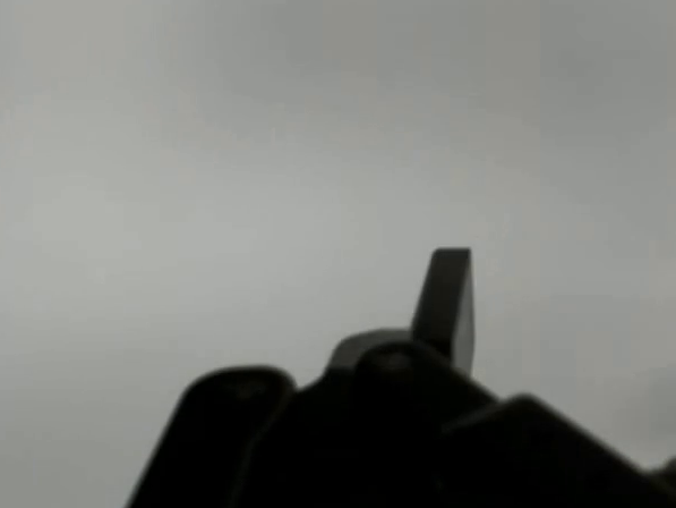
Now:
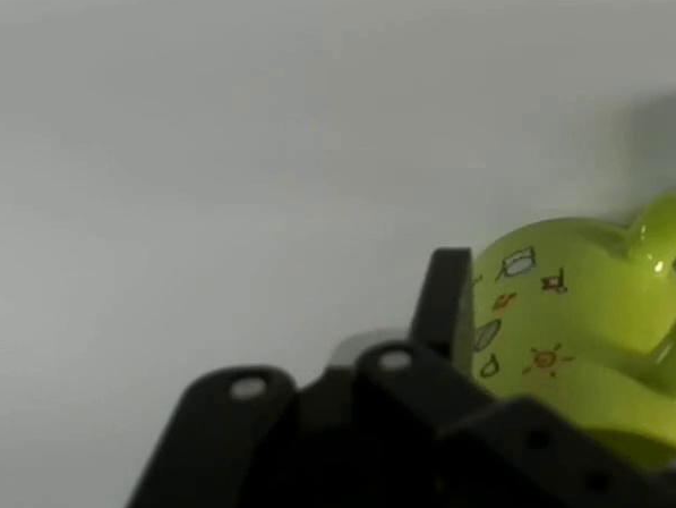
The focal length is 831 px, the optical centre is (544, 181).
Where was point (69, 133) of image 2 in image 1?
[547, 219]
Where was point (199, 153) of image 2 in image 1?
[626, 236]
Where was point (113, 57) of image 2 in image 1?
[589, 175]
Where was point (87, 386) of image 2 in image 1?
[506, 382]
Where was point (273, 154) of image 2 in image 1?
[673, 239]
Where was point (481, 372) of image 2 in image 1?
out of view
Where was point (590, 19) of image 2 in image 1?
out of view
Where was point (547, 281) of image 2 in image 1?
out of view
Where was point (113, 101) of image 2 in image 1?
[581, 201]
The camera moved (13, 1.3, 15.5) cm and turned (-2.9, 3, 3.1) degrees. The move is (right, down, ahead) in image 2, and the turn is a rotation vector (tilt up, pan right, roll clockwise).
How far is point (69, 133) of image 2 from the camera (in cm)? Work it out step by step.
Same point in image 1: (547, 219)
Lens distortion: small
Corrected for the turn = (547, 219) rotated by (2.9, -3, -3.1) degrees = (504, 178)
Disparity in x = 504 - 69 = 435 px
Pixels from centre = 504 - 544 = -40 px
Depth = (focal length * move right - pixels from centre * move ahead) / disparity = (831 * 13 - (-40) * 15.5) / 435 = (10803 - (-620)) / 435 = 11423 / 435 = 26.3 cm
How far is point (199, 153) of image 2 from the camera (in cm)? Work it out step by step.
Same point in image 1: (626, 236)
Lens distortion: small
Corrected for the turn = (626, 236) rotated by (2.9, -3, -3.1) degrees = (584, 190)
Disparity in x = 584 - 199 = 385 px
Pixels from centre = 584 - 544 = 40 px
Depth = (focal length * move right - pixels from centre * move ahead) / disparity = (831 * 13 - 40 * 15.5) / 385 = (10803 - 620) / 385 = 10183 / 385 = 26.4 cm
